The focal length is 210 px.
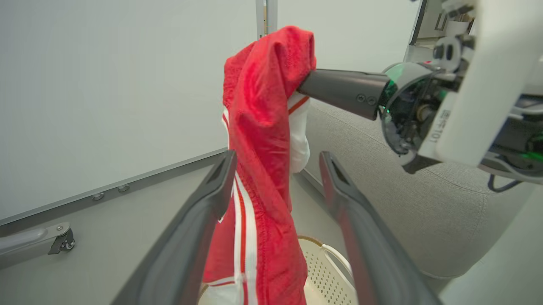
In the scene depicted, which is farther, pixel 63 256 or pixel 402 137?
pixel 63 256

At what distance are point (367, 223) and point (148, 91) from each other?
0.740 m

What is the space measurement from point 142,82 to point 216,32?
0.283 meters

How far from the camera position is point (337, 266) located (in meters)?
0.430

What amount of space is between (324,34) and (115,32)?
0.756 meters

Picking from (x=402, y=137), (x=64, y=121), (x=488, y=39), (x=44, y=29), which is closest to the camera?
(x=488, y=39)

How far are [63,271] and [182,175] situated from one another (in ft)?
1.484

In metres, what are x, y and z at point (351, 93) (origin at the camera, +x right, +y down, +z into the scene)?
(0.048, -0.032, 0.126)

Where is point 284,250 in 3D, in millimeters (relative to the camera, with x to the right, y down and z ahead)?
(8, 65, 130)

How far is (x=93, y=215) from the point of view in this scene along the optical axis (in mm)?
698

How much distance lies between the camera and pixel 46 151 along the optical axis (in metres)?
0.572

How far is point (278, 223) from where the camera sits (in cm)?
13.1

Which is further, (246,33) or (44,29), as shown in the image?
(246,33)

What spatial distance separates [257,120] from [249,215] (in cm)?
6.0

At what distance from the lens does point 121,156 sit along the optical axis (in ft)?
2.273

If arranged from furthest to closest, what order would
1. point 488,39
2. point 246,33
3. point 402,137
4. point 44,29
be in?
point 246,33 → point 44,29 → point 402,137 → point 488,39

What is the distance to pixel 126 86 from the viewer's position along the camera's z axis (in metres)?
0.607

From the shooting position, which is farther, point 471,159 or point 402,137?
point 402,137

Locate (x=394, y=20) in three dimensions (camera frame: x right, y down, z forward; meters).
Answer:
(0.650, -0.671, 1.081)

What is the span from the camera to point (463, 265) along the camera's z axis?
1.277ft

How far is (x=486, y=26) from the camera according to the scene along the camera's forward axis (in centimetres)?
7.8

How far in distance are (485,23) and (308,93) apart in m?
0.090

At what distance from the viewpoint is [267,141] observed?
13.3 centimetres
